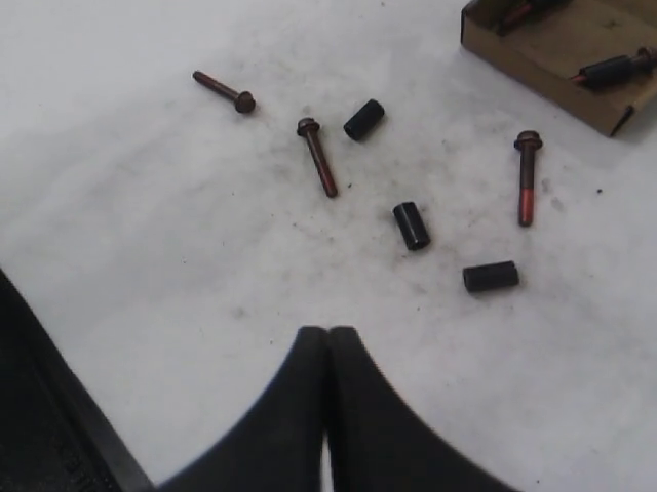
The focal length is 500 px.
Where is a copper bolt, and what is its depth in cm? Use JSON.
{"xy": [528, 142], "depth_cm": 38.3}
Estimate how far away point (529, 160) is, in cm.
37.9
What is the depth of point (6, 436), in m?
0.375
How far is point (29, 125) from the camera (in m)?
0.501
